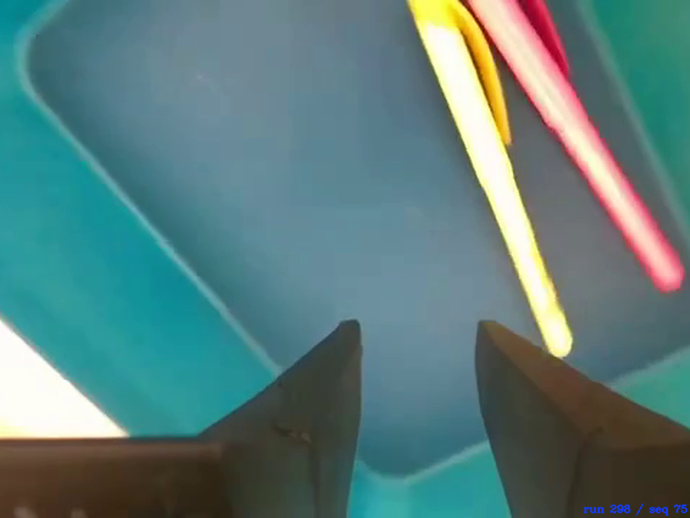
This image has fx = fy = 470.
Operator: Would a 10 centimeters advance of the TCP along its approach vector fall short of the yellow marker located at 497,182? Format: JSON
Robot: {"result": false}
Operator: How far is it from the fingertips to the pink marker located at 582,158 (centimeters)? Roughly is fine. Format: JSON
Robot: {"result_cm": 9}
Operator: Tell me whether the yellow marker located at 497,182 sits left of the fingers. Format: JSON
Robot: {"result": false}
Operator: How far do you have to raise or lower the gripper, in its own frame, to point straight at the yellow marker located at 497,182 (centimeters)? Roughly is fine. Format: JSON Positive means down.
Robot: {"down_cm": -3}
